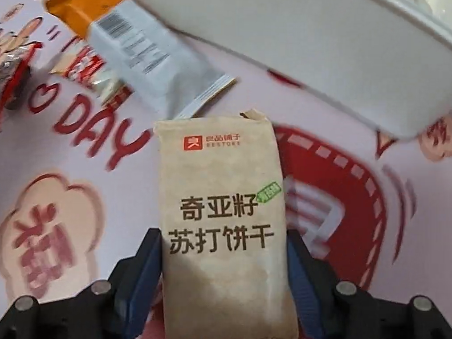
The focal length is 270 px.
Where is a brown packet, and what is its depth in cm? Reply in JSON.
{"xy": [230, 312], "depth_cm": 9.4}
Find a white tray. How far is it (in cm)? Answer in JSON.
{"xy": [311, 19], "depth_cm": 11.3}
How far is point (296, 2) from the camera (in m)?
0.109
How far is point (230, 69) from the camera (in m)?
0.162
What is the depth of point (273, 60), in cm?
15.7
